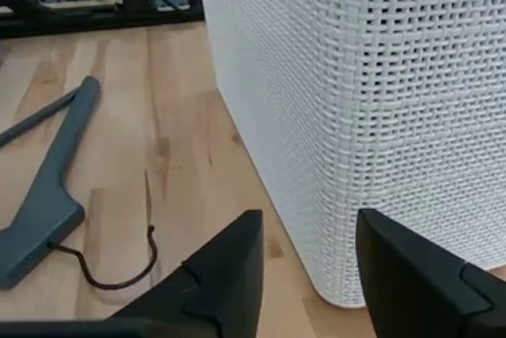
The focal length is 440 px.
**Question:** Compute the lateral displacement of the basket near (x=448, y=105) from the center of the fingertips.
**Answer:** 0.059 metres right

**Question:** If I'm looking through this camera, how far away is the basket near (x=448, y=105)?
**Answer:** 0.180 metres

